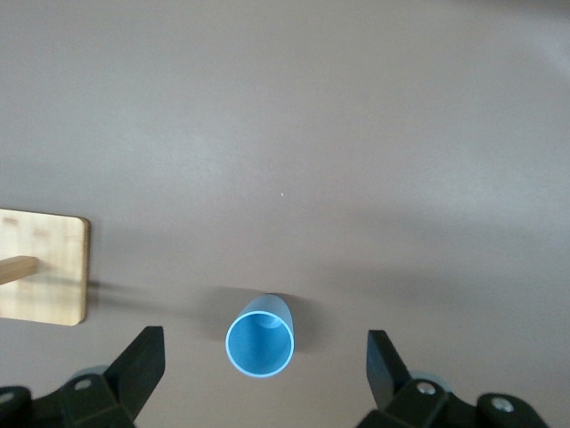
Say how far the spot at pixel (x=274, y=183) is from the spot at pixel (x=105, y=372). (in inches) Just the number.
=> 14.8
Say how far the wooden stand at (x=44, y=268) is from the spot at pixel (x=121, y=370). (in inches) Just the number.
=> 18.8
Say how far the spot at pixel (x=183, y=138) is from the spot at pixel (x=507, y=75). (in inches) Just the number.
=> 17.4
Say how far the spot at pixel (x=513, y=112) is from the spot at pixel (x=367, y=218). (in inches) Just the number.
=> 9.4
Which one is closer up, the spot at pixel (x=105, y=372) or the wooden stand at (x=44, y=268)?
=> spot at pixel (x=105, y=372)
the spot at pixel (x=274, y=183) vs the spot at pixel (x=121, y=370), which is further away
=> spot at pixel (x=274, y=183)
